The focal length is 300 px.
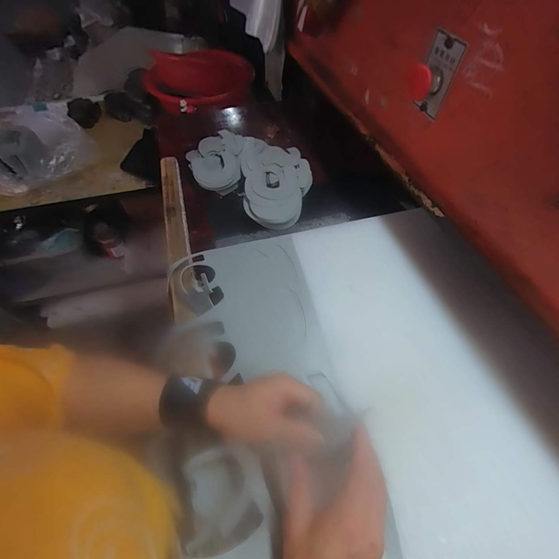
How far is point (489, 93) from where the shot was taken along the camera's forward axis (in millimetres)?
333

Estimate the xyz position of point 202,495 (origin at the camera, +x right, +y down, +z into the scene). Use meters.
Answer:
(-0.081, 0.228, 0.312)

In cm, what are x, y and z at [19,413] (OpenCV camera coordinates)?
(-22.5, 11.6, 25.2)

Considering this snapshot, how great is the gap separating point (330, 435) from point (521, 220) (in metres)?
0.312

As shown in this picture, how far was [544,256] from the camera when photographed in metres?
0.320

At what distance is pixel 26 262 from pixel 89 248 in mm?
231

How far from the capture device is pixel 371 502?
0.232m

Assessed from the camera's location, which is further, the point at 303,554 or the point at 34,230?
the point at 34,230

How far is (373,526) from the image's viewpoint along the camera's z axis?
226mm

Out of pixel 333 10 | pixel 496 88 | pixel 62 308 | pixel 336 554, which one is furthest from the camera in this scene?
pixel 62 308

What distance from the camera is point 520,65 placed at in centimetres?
29.6

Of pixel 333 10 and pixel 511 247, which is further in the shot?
pixel 333 10

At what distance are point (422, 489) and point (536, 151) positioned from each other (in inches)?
16.13

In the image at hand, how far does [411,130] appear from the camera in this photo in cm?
45.3

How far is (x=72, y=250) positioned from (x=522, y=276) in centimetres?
146.7

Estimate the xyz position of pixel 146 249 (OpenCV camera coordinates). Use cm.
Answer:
(-61.1, -13.8, 134.4)

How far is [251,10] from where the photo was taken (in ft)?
2.522

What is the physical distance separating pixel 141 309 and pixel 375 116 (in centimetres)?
133.4

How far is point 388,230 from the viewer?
0.496 meters

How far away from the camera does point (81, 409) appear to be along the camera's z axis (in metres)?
0.277

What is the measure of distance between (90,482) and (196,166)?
577 mm

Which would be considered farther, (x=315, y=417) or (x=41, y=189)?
(x=41, y=189)

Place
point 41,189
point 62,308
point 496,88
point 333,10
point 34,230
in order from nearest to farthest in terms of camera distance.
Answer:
point 496,88, point 333,10, point 41,189, point 34,230, point 62,308
